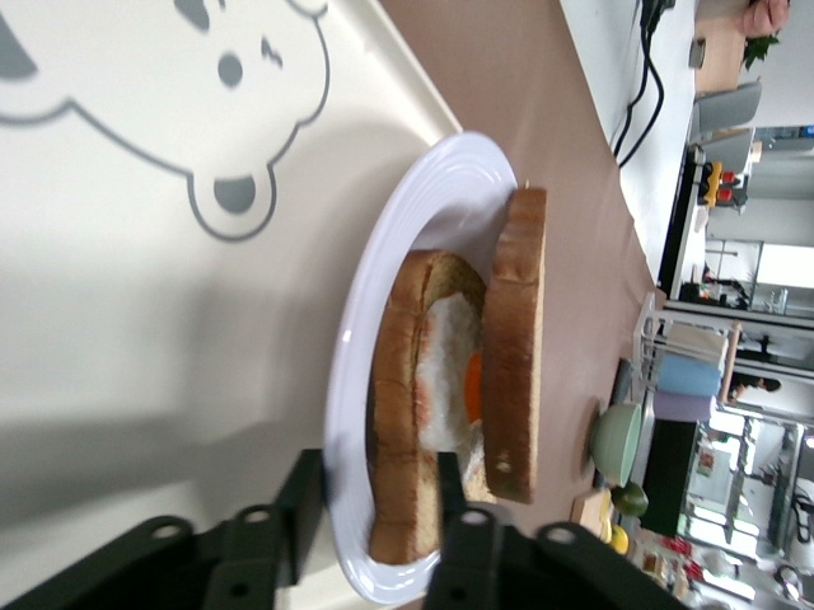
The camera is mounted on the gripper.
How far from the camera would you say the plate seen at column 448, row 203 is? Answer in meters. Estimated at 0.214 meters.
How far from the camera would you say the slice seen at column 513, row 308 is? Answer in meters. Estimated at 0.190 meters.
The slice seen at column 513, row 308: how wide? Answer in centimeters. My estimate is 2.3 centimeters.
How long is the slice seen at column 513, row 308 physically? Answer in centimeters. 15.1 centimeters, roughly.
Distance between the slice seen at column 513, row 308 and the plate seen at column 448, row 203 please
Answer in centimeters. I get 5.6 centimeters.
